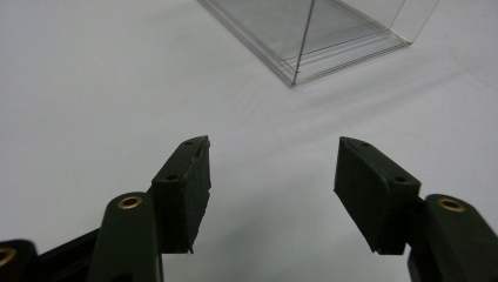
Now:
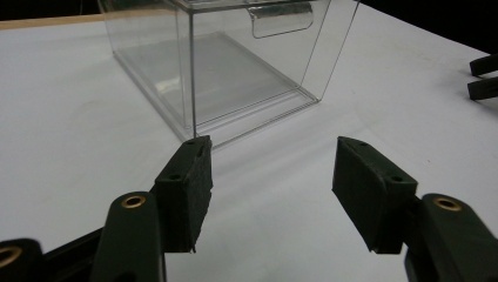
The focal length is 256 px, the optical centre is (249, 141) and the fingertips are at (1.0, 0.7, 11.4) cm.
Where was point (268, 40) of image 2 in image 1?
out of view
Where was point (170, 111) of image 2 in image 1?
[261, 45]
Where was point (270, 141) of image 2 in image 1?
[363, 78]
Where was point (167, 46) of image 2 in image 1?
out of view
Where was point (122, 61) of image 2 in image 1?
[206, 2]
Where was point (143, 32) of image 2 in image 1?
out of view
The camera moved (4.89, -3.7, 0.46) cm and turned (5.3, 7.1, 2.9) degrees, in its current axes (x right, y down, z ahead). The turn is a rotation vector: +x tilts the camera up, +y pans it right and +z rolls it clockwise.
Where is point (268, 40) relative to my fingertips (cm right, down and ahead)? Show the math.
Match in image 1: out of view, so can't triangulate
Depth ~ 19.9 cm
Right of the camera = (x - centre x) * depth / focal length = (268 - 249) * 19.9 / 256 = 1.5 cm
Down from the camera = (y - centre y) * depth / focal length = (40 - 141) * 19.9 / 256 = -7.9 cm
From the fingertips = (right, down, depth) - fingertips = (1.5, -7.9, 19.9) - (1.0, 0.7, 11.4) = (0.5, -8.6, 8.5) cm
Between the fingers? no
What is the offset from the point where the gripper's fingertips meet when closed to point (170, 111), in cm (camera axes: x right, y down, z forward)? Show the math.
Match in image 1: (261, 45)
Lens distortion: small
Without the rotation = (261, 45) rotated by (-5.3, -7.1, -2.9) degrees = (225, 71)
Parallax in x = 225 - 170 = 55 px
Pixels from centre = 225 - 249 = -24 px
Depth = (focal length * move right - pixels from centre * move ahead) / parallax = (256 * 4.89 - (-24) * 0.46) / 55 = (1251.84 - (-11.04)) / 55 = 1262.88 / 55 = 23.0 cm
Right of the camera = (x - centre x) * depth / focal length = (170 - 249) * 23.0 / 256 = -7.1 cm
Down from the camera = (y - centre y) * depth / focal length = (111 - 141) * 23.0 / 256 = -2.7 cm
From the fingertips = (right, down, depth) - fingertips = (-7.1, -2.7, 23.0) - (1.0, 0.7, 11.4) = (-8.1, -3.4, 11.6) cm
Between the fingers? no
